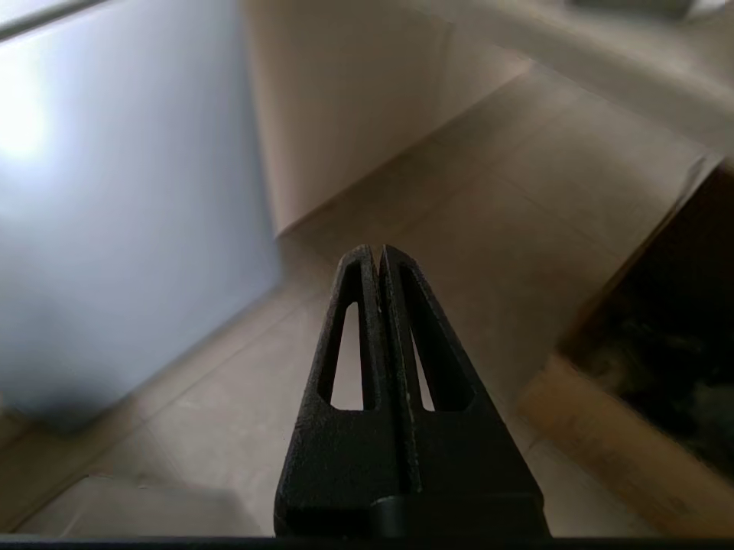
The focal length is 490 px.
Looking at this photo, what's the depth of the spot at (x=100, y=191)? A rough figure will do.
0.71 meters.
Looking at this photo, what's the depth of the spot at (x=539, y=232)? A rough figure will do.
1.36 meters.
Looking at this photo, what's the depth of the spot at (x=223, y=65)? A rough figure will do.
0.74 meters.
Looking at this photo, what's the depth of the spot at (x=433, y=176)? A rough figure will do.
1.47 meters.
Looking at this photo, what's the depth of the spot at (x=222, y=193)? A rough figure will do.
0.90 meters.
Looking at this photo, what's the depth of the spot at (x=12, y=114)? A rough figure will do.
0.57 meters.
